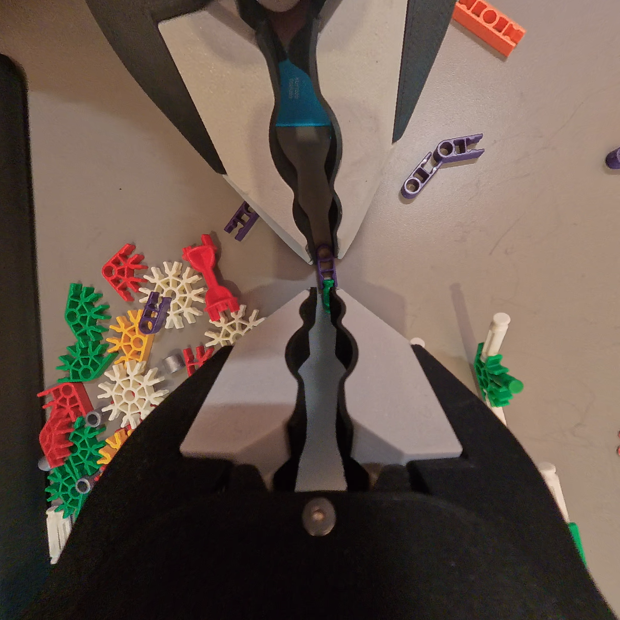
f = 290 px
Input: How far into the scene is the purple connector near [325, 268], counting from the camera? (Unit: millimeters)
Output: roughly 161 mm
Input: Range to the green-and-white rod assembly near [495, 375]? (Unit: millimeters)
Output: roughly 127 mm
Input: Quick one: the surface at [475, 169] or the surface at [49, 518], which is farther out from the camera?
Output: the surface at [49, 518]
Input: does the surface at [33, 263] sit further than 100 mm away from the lens
Write 1 for yes and 0 for no.
Output: 1
Input: Checking: how far is the surface at [531, 110] from my camera right now? (Unit: millimeters)
Output: roughly 148 mm
Input: Guess how far the surface at [456, 342] is from the lens. (Unit: millimeters)
Output: roughly 155 mm
Input: Compute the depth of the surface at [533, 412] in camera coordinates. (Unit: millimeters)
Output: roughly 151 mm
